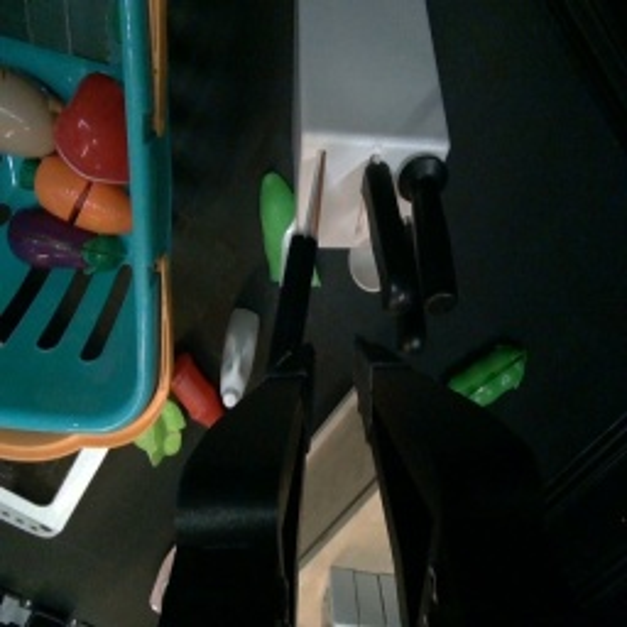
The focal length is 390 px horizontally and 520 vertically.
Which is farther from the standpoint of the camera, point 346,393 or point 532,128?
point 346,393

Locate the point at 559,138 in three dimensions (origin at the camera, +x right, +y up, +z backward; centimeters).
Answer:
(20.3, 10.8, -31.6)

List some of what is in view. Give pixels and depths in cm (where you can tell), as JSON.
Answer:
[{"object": "cleaver", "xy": [368, 89]}, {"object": "black handle", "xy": [432, 233], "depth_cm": 17.1}]

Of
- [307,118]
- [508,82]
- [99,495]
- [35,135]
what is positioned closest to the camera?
[307,118]

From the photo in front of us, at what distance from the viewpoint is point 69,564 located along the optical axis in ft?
1.567

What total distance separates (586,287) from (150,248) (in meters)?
0.388

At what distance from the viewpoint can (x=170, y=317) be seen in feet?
0.736

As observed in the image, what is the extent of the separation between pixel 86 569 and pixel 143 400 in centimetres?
37.2

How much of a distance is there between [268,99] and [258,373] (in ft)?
0.633

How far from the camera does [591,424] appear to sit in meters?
0.435

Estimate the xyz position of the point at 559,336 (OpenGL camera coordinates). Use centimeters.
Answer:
(24.9, -1.9, -38.8)

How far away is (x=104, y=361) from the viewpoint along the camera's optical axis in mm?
266

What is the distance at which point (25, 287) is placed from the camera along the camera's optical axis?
29.3 centimetres

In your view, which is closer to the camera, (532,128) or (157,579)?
(532,128)

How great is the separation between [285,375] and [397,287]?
0.070 metres

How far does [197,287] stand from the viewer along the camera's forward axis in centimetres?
34.8

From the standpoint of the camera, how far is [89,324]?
11.29 inches

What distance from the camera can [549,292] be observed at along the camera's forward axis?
36.9cm
